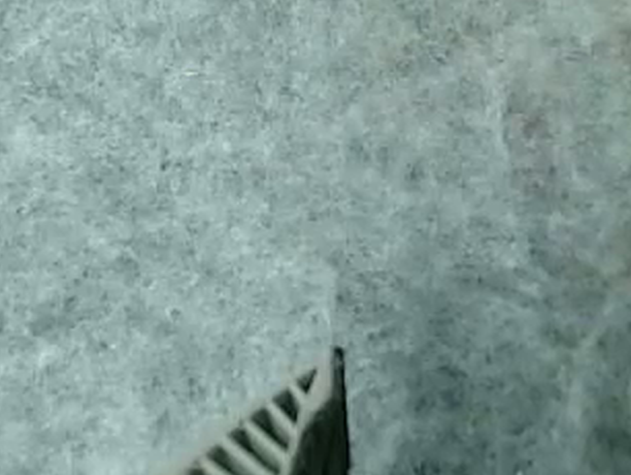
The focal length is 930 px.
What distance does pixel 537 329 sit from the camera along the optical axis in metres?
0.152

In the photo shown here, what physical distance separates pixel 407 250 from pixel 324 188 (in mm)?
19

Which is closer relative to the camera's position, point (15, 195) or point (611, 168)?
point (611, 168)

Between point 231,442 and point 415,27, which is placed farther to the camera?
point 415,27

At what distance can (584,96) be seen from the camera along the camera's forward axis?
16.1 cm

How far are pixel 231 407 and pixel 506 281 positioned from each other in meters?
0.051

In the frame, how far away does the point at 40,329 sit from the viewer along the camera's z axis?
0.567 feet

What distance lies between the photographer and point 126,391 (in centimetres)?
16.6

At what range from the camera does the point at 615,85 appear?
0.160 meters

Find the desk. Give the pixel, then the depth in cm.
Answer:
(95, 44), 18.5 cm

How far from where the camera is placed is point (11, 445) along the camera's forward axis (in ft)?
0.552

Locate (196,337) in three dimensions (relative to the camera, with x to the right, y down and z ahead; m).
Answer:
(-0.020, 0.017, 0.166)

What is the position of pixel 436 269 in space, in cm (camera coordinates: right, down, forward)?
(2.1, 0.6, 15.9)

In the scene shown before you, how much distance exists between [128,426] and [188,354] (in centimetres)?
1.5

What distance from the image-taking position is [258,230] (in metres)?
0.168

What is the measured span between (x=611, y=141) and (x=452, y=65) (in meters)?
0.032

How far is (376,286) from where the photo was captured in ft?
0.527
